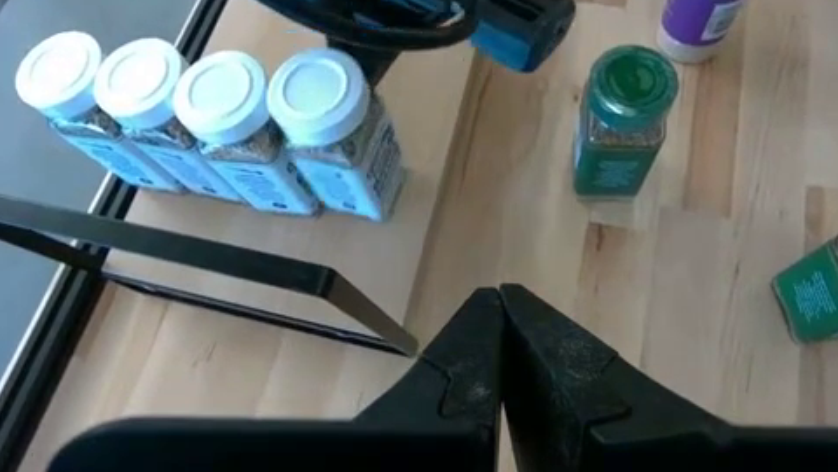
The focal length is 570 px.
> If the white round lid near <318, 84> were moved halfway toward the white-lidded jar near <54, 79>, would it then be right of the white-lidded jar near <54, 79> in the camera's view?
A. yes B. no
A. yes
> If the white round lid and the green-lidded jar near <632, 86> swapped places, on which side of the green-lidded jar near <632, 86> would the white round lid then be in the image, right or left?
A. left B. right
B. right
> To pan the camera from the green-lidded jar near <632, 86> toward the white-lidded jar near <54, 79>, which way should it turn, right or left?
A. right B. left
B. left
